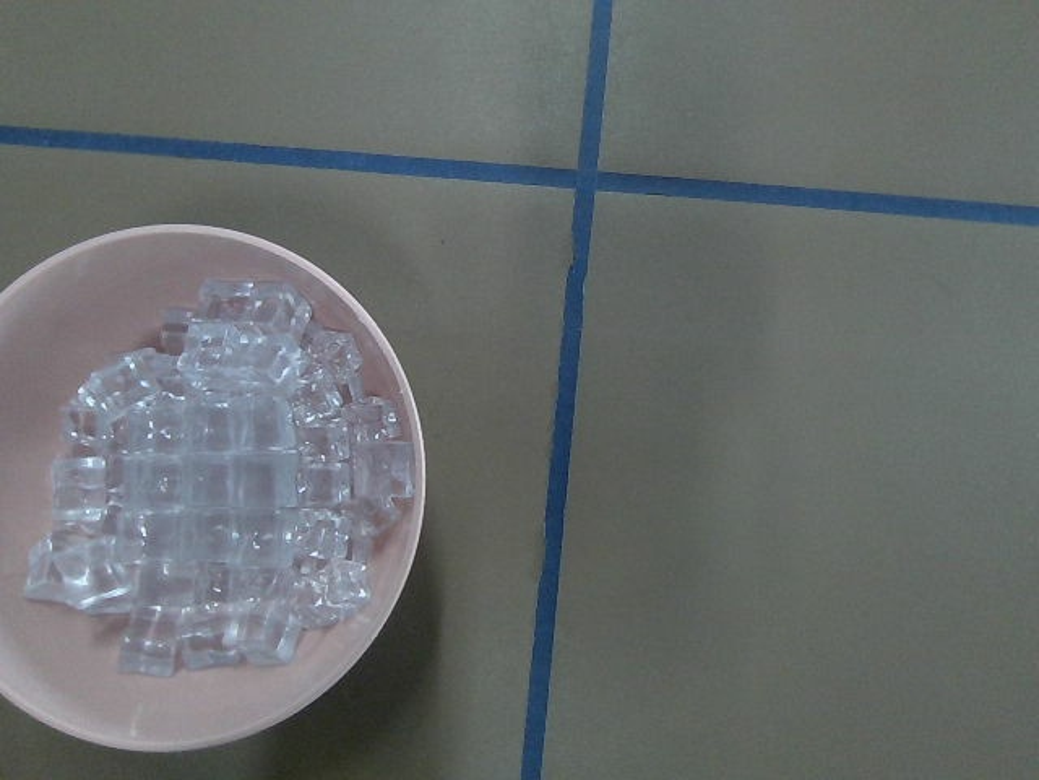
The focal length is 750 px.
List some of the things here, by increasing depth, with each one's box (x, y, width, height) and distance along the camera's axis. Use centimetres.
- pink bowl: [0, 226, 425, 525], 32.2 cm
- clear plastic cube: [190, 507, 50, 57], 32.4 cm
- clear plastic cube: [187, 452, 52, 55], 32.5 cm
- clear plastic cube: [136, 559, 62, 49], 32.5 cm
- clear plastic cube: [235, 452, 64, 57], 32.5 cm
- clear plastic cube: [237, 509, 57, 60], 32.6 cm
- clear plastic cube: [242, 393, 53, 57], 32.6 cm
- clear plastic cube: [119, 606, 64, 70], 32.6 cm
- clear plastic cube: [183, 392, 67, 60], 32.6 cm
- clear plastic cube: [237, 601, 63, 64], 32.6 cm
- clear plastic cube: [352, 440, 62, 62], 32.6 cm
- clear plastic cube: [120, 453, 67, 59], 32.7 cm
- clear plastic cube: [180, 604, 62, 66], 32.7 cm
- clear plastic cube: [117, 395, 68, 58], 32.8 cm
- clear plastic cube: [291, 361, 53, 65], 33.1 cm
- clear plastic cube: [52, 457, 55, 66], 33.2 cm
- clear plastic cube: [299, 460, 53, 49], 33.2 cm
- clear plastic cube: [295, 418, 56, 44], 33.4 cm
- clear plastic cube: [308, 330, 57, 71], 33.6 cm
- clear plastic cube: [159, 307, 34, 49], 35.0 cm

